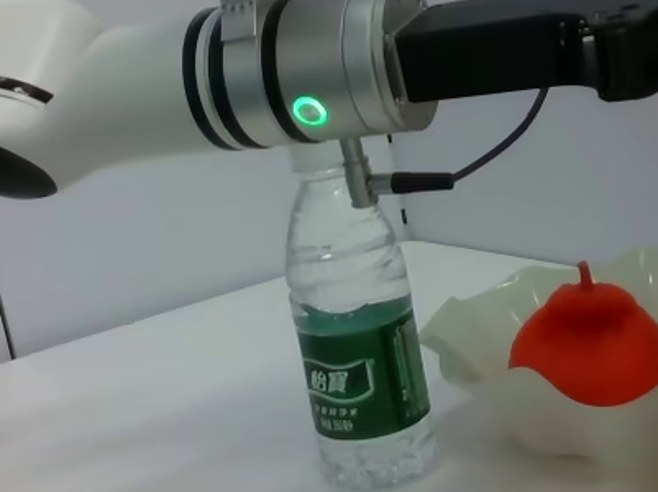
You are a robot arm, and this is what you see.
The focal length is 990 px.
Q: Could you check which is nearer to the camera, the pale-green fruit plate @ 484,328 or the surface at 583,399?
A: the surface at 583,399
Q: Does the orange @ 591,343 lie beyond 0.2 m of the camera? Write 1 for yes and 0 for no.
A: 1
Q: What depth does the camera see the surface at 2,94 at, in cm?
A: about 45.4 cm
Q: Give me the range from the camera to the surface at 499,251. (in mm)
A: about 916 mm
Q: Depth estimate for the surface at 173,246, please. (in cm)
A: about 95.0 cm
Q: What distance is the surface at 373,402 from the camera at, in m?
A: about 0.478 m
